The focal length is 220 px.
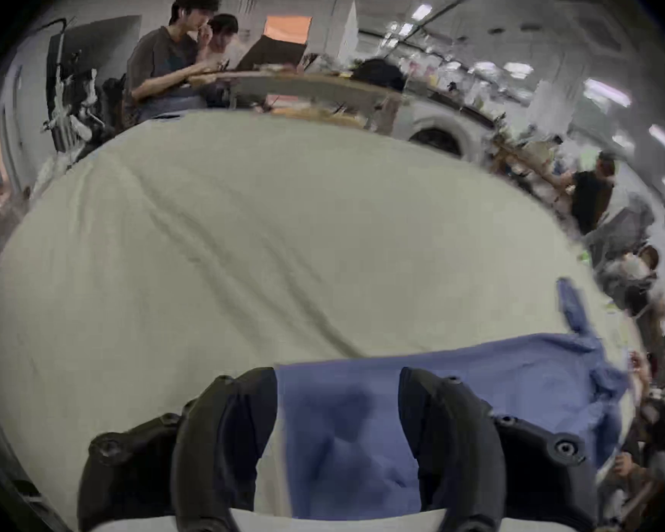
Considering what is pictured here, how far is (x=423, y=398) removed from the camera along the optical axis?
7.6 cm

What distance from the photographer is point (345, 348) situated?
15.8 cm

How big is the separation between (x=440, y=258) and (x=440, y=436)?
0.773ft

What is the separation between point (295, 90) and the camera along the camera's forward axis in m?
0.802

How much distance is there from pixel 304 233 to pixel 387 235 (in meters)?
0.103

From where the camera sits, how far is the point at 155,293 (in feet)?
0.488

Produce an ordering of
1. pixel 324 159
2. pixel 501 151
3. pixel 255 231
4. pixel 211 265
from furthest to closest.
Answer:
pixel 501 151
pixel 324 159
pixel 255 231
pixel 211 265

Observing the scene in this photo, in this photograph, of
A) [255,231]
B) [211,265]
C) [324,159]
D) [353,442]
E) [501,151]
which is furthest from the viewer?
[501,151]

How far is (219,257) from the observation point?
18.9 cm

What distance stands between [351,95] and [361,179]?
2.527 ft

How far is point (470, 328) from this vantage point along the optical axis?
19.4 centimetres

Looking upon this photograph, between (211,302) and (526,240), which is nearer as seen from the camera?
(211,302)

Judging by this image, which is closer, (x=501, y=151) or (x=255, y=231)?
(x=255, y=231)

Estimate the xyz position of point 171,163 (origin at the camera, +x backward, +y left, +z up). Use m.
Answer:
(-0.291, 0.285, 0.184)

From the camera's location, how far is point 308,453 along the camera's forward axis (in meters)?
0.103

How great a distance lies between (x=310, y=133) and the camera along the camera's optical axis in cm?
51.3

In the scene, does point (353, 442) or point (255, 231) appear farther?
point (255, 231)

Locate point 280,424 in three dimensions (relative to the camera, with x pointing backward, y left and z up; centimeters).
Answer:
(-11.4, 3.4, -10.3)

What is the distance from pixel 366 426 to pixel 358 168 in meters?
0.408

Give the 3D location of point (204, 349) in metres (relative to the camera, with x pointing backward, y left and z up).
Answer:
(-0.133, 0.093, -0.060)

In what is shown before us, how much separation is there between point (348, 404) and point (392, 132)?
3.996ft

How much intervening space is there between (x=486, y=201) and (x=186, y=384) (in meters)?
0.697

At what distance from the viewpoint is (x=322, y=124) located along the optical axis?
62.7 centimetres
